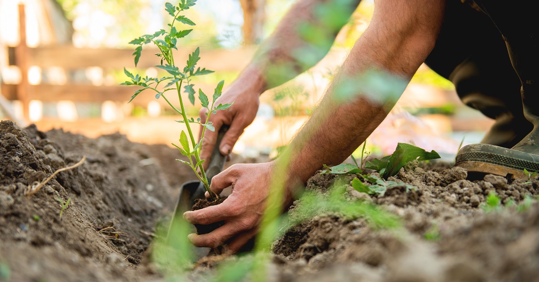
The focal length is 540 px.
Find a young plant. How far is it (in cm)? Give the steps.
Position in the image: (387, 161)
Edge pixels: (323, 172), (436, 152)
Size in pixels = sqrt((436 - 323)^2 + (172 - 152)^2) = 115 px
Actual size ≈ 15.7 cm
Distance = focal length * actual size / size in pixels = 540 * 15.7 / 115 = 73.7 cm
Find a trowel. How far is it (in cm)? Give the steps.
Position in the image: (199, 188)
Edge pixels: (167, 240), (226, 124)
Size in pixels = sqrt((226 - 167)^2 + (240 - 124)^2) = 130 px
Actual size ≈ 21.4 cm
Distance = focal length * actual size / size in pixels = 540 * 21.4 / 130 = 88.9 cm
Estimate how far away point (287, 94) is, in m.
1.24
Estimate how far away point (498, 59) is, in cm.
96.8
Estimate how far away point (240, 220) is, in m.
0.74
